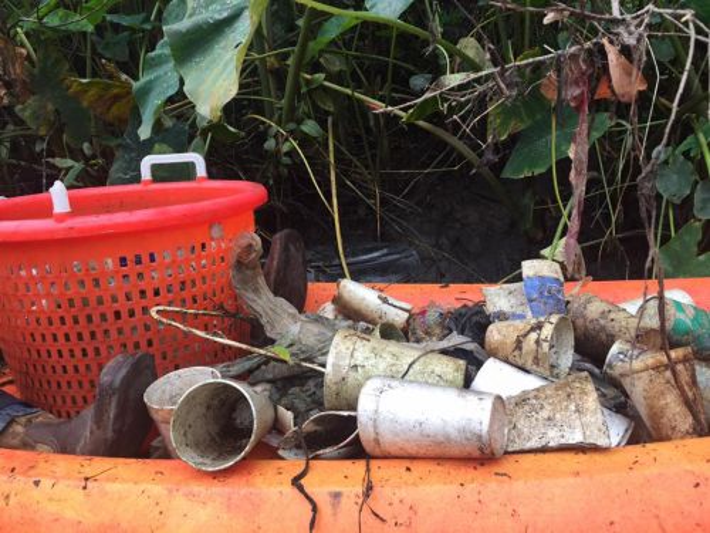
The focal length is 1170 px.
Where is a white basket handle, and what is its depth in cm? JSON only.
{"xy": [172, 159], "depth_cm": 190.4}
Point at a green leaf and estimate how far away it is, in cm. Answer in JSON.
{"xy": [543, 142], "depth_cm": 224.8}
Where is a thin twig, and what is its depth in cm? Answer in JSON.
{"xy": [219, 334], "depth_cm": 169.7}
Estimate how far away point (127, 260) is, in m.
1.620
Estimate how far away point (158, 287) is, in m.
1.650
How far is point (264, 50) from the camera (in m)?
2.416
